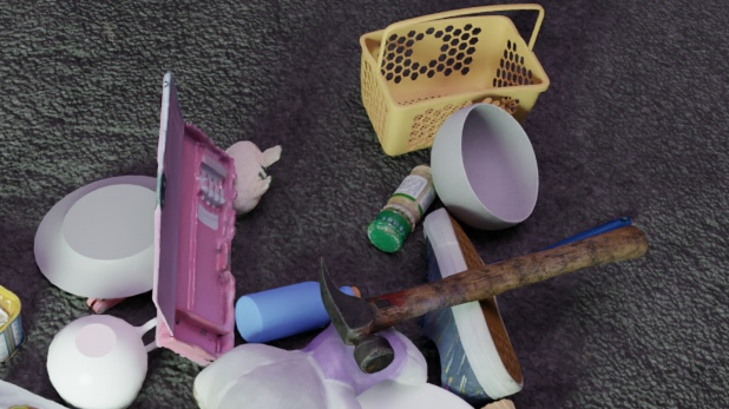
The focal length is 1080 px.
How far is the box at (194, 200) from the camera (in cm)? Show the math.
Opposite edges: (171, 73), (160, 346)
Physical size: about 25.6 cm
Apparent size = sqrt((171 - 160)^2 + (346 - 73)^2) = 273 px
Depth = focal length * physical size / apparent size = 1080 * 25.6 / 273 = 101.3 cm
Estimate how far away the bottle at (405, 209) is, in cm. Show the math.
Opposite edges: (431, 170), (376, 248)
Physical size: about 10.2 cm
Apparent size = sqrt((431 - 376)^2 + (248 - 170)^2) = 95 px
Depth = focal length * physical size / apparent size = 1080 * 10.2 / 95 = 116.0 cm
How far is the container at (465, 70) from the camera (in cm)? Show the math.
Opposite edges: (361, 101), (537, 58)
Physical size: about 19.8 cm
Apparent size = sqrt((537 - 361)^2 + (101 - 58)^2) = 181 px
Depth = focal length * physical size / apparent size = 1080 * 19.8 / 181 = 118.1 cm
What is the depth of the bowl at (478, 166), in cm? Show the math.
Opposite edges: (484, 103), (484, 229)
Physical size: about 13.5 cm
Apparent size = 229 - 103 = 126 px
Depth = focal length * physical size / apparent size = 1080 * 13.5 / 126 = 115.7 cm
